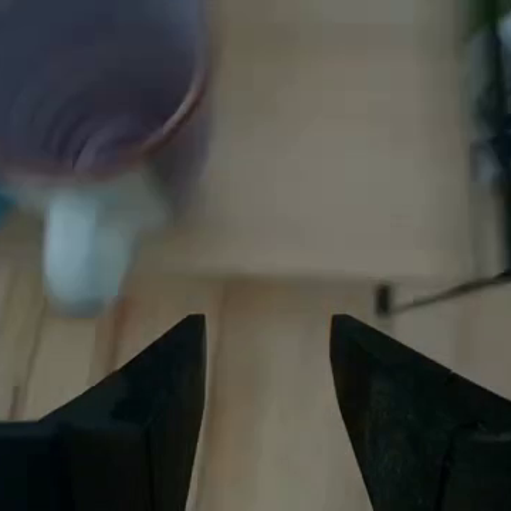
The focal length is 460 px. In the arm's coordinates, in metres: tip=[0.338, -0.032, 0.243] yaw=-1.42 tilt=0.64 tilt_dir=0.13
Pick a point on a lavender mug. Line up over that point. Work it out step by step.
Lavender mug: pixel (61, 98)
Spot straight below the gripper: (244, 380)
Offset right in the image ≈ -0.076 m
Offset up in the image ≈ 0.097 m
Image right, in the arm's axes = (cos(yaw), sin(yaw)) = (cos(-1.42), sin(-1.42)) = (0.150, -0.989)
Image up, in the arm's axes = (-sin(yaw), cos(yaw)) = (0.989, 0.150)
Move = offset right × image right + offset up × image up = -0.076 × (0.150, -0.989) + 0.097 × (0.989, 0.150) = (0.085, 0.090) m
Target = tip + move = (0.338, -0.032) + (0.085, 0.090) = (0.423, 0.058) m
Length of the move = √(0.085² + 0.090²) = 0.124 m
Lined up to begin with (within 0.02 m)? 0.124 ≥ 0.02, so no
